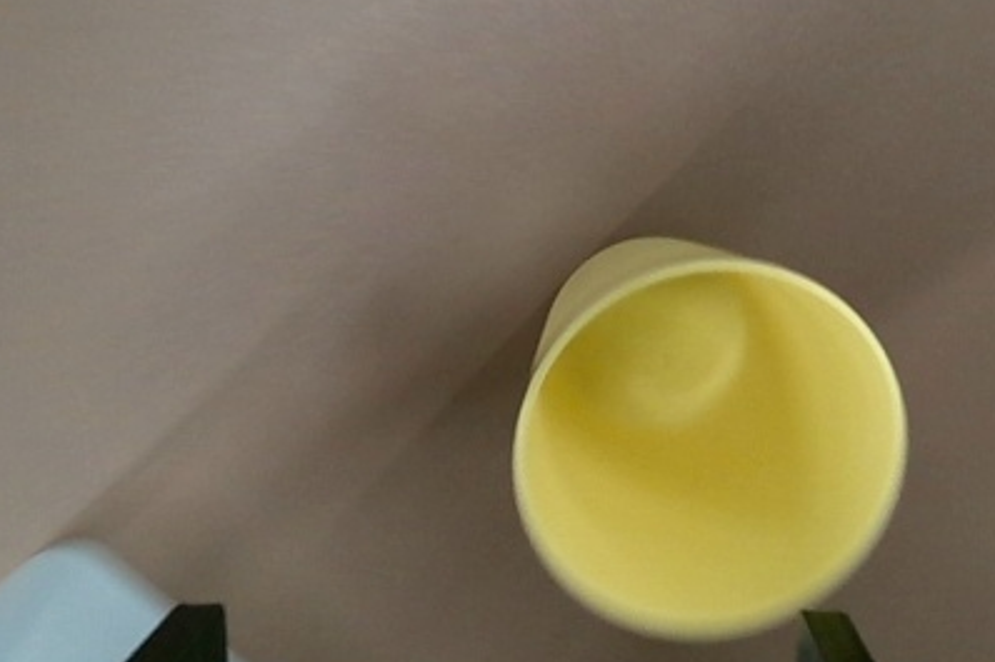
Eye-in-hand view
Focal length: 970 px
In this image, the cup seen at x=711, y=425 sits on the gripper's right.
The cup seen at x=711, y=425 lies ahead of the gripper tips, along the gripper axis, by 0.10 m.
